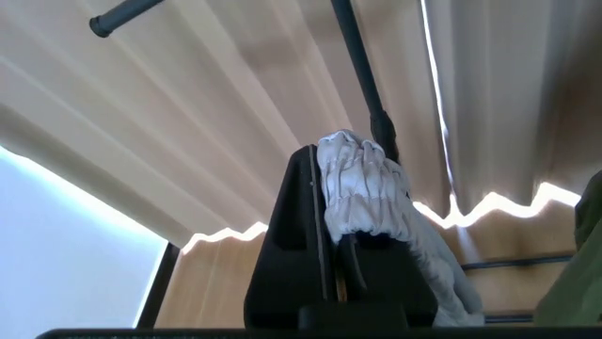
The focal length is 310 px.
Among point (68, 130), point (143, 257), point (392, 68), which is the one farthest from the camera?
point (143, 257)

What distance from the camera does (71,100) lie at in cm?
82.2

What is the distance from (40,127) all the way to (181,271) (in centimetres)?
97.7

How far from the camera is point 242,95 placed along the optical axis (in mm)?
746

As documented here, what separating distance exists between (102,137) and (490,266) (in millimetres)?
1317

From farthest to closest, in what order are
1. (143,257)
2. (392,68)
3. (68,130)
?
(143,257)
(68,130)
(392,68)

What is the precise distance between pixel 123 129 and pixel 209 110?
11.76 inches

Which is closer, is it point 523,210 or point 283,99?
point 283,99

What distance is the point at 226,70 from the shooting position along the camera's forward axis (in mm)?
690

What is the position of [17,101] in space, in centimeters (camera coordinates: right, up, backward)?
(-79.9, 20.0, -85.2)

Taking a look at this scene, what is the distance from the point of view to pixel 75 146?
98.9cm

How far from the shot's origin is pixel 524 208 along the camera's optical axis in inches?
40.04

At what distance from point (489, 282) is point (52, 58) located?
1394 millimetres

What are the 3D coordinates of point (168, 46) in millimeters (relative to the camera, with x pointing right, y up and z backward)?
(-283, 270, -655)

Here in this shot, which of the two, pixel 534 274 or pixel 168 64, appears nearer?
pixel 168 64

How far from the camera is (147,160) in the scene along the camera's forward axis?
100.5 centimetres

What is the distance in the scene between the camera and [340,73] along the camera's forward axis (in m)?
0.664

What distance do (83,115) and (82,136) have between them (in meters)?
0.107

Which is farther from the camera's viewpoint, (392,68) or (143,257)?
(143,257)

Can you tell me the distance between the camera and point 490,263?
1014 mm

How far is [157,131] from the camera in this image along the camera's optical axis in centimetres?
88.2

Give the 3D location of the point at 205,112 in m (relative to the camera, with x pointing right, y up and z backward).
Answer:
(-0.248, 0.156, -0.804)

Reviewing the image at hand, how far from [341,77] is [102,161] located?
87.1 centimetres
